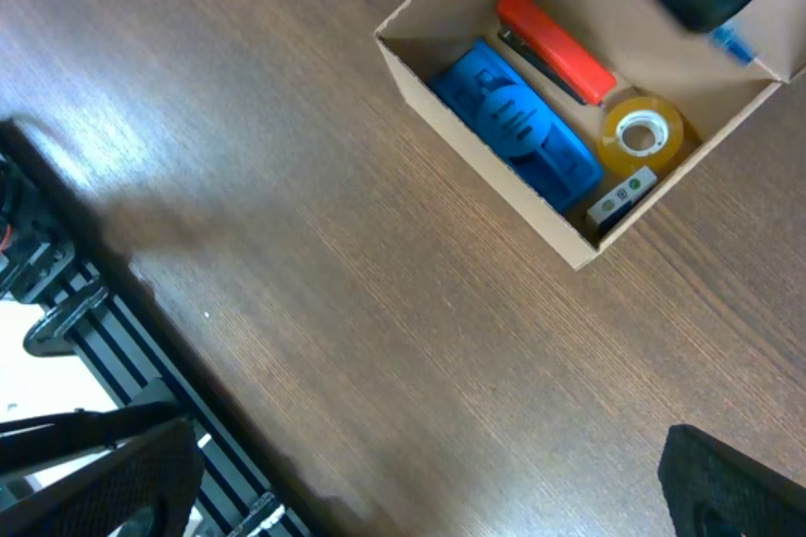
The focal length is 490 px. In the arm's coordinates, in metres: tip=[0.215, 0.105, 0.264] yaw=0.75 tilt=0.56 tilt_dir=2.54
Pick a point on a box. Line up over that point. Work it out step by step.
Box: pixel (664, 60)
Spot straight below the gripper: (482, 354)
Gap right in the picture: about 0.123 m
Gap up in the picture: about 0.197 m
Picture right, in the arm's axes = (cos(yaw), sin(yaw)) = (cos(0.75), sin(0.75)) = (0.732, 0.682)
Picture up, in the arm's axes = (-sin(yaw), cos(yaw)) = (-0.682, 0.732)
Move = gap right * picture right + gap up * picture up = 0.123 * (0.732, 0.682) + 0.197 * (-0.682, 0.732) = (-0.044, 0.228) m
Goal = tip + move = (0.215, 0.105) + (-0.044, 0.228) = (0.171, 0.333) m
Distance to move = sqrt((-0.044)^2 + 0.228^2) = 0.232 m
Lined up before moving (within 0.02 m)? 0.232 >= 0.02, so no
